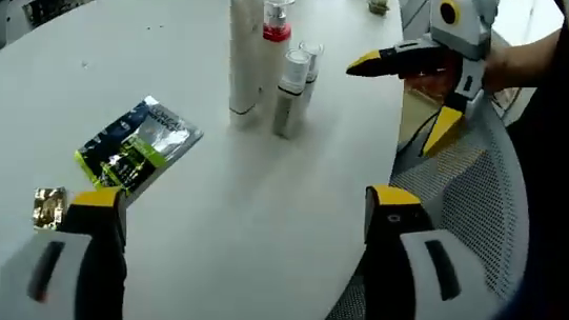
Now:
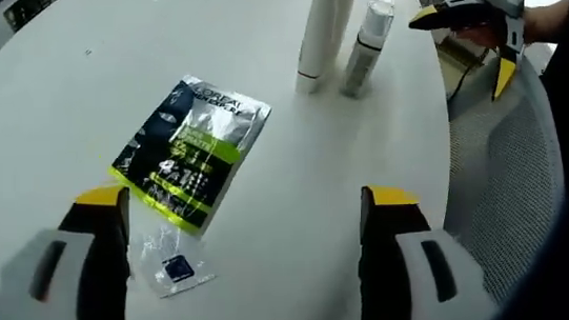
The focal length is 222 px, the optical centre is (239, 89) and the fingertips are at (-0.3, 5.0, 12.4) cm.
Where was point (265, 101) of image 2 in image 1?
[201, 127]
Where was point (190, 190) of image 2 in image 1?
[123, 179]
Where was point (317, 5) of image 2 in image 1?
[233, 51]
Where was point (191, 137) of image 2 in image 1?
[136, 143]
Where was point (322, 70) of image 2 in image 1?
[247, 107]
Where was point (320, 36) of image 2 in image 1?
[239, 77]
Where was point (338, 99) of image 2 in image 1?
[268, 136]
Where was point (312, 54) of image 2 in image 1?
[237, 92]
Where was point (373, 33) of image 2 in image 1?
[290, 78]
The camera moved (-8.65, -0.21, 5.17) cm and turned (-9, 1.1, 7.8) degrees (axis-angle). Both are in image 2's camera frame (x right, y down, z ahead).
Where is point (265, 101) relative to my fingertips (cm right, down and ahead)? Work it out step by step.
In image 1: (201, 127)
Lens distortion: small
Without the rotation = (201, 127) rotated by (9, -1.1, -7.8) degrees = (200, 97)
Shift in x = 200 - 265 = -65 px
Pixels from centre = 200 - 239 = -39 px
Depth = (focal length * move right - pixels from centre * move ahead) / shift = (222 * (-8.65) - (-39) * 5.17) / (-65) = (-1920.3 - (-201.63)) / (-65) = -1718.67 / (-65) = 26.4 cm
Right of the camera = (x - centre x) * depth / focal length = (265 - 239) * 26.4 / 222 = 3.1 cm
Down from the camera = (y - centre y) * depth / focal length = (101 - 89) * 26.4 / 222 = 1.4 cm
Offset = (right, down, depth) - fingertips = (3.1, 1.4, 26.4) - (-0.3, 5.0, 12.4) = (3.4, -3.6, 14.0) cm
Between the fingers? no
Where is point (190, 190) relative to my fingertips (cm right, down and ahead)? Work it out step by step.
In image 1: (123, 179)
Lens distortion: too large to triangulate
Depth by eye ~ 19.3 cm
Right of the camera ~ -4.7 cm
Down from the camera ~ 9.6 cm
Offset = (right, down, depth) - fingertips = (-4.7, 9.6, 19.3) - (-0.3, 5.0, 12.4) = (-4.4, 4.6, 6.9) cm
Between the fingers? no
